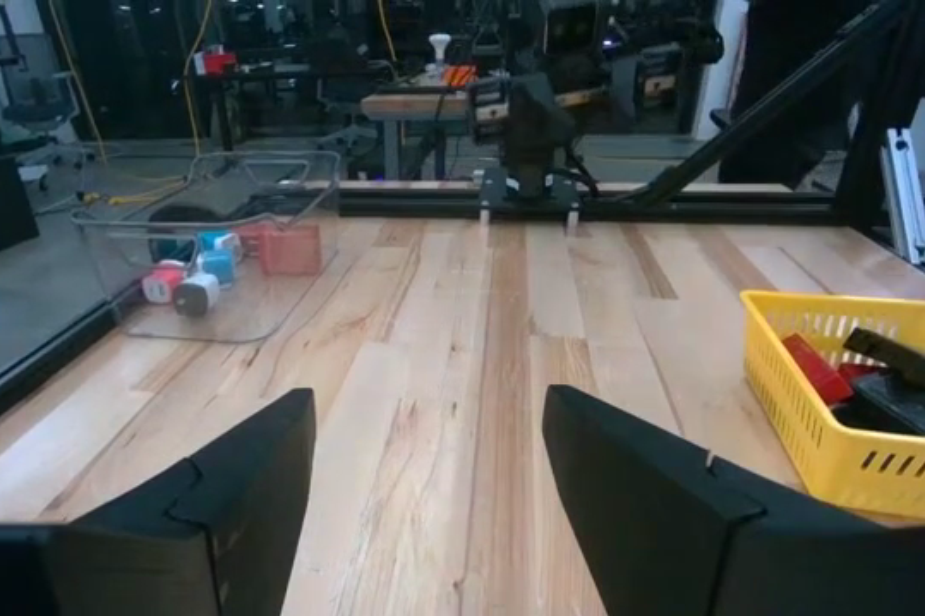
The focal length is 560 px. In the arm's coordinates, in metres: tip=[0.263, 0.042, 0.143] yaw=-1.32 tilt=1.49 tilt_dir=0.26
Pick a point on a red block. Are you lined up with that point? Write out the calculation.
Red block: pixel (834, 385)
Spot straight below the gripper: below the picture
Offset right in the picture ≈ 0.238 m
Offset up in the picture ≈ 0.176 m
Picture right, in the arm's axes = (cos(yaw), sin(yaw)) = (cos(-1.32), sin(-1.32)) = (0.248, -0.969)
Picture up, in the arm's axes = (-sin(yaw), cos(yaw)) = (0.969, 0.248)
Move = offset right · picture right + offset up · picture up = 0.238 · (0.248, -0.969) + 0.176 · (0.969, 0.248) = (0.230, -0.187) m
Target = tip + move = (0.263, 0.042) + (0.230, -0.187) = (0.493, -0.145) m
Distance to move = √(0.230² + (-0.187)²) = 0.296 m
Lined up (within 0.02 m)? 0.296 ≥ 0.02, so no
